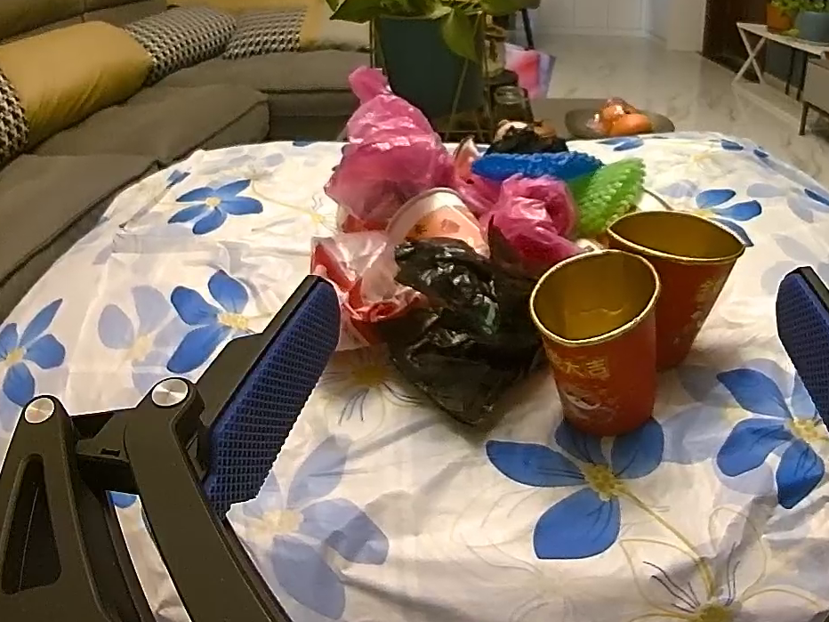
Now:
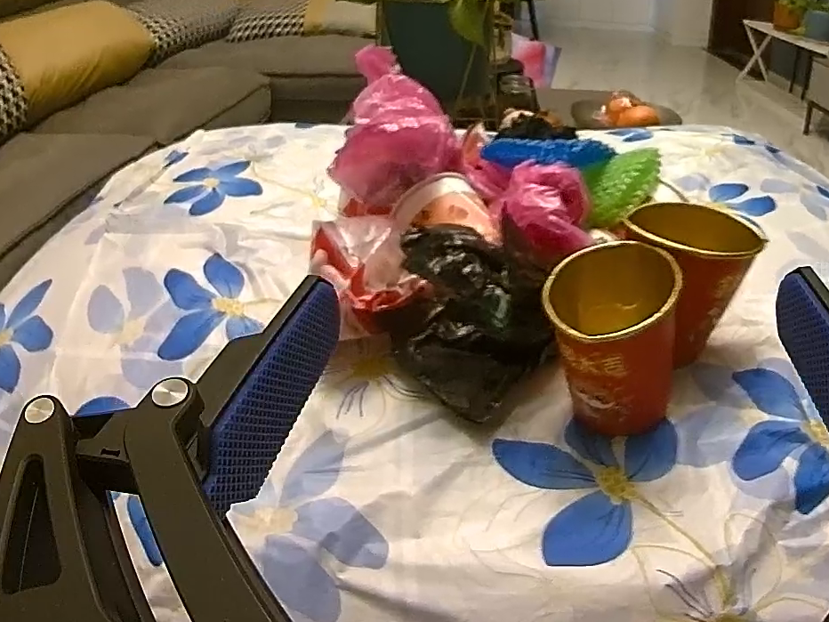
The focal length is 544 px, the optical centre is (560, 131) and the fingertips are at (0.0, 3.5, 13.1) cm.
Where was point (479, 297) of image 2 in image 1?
[469, 306]
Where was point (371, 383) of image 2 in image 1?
[371, 390]
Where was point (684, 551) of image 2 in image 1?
[670, 544]
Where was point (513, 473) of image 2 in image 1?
[507, 473]
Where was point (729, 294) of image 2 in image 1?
[711, 298]
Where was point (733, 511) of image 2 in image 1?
[717, 505]
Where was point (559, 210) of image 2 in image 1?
[545, 222]
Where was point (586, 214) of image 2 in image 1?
[573, 224]
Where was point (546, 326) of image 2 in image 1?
[534, 332]
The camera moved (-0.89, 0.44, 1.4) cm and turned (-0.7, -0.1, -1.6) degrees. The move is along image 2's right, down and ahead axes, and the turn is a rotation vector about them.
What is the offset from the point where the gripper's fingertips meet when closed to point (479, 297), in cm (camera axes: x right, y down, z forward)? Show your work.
In image 1: (469, 306)
Lens distortion: too large to triangulate
Depth by eye ≈ 24.4 cm
Right of the camera ≈ -3.8 cm
Down from the camera ≈ 7.8 cm
Offset = (right, down, depth) - fingertips = (-3.8, 7.8, 24.4) - (0.0, 3.5, 13.1) = (-3.8, 4.3, 11.3) cm
Is that point where the fingertips would close? no
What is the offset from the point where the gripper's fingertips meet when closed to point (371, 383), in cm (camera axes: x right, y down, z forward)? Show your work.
In image 1: (371, 390)
Lens distortion: too large to triangulate
Depth by eye ≈ 26.1 cm
Right of the camera ≈ -10.3 cm
Down from the camera ≈ 13.8 cm
Offset = (right, down, depth) - fingertips = (-10.3, 13.8, 26.1) - (0.0, 3.5, 13.1) = (-10.3, 10.3, 13.0) cm
Is that point where the fingertips would close? no
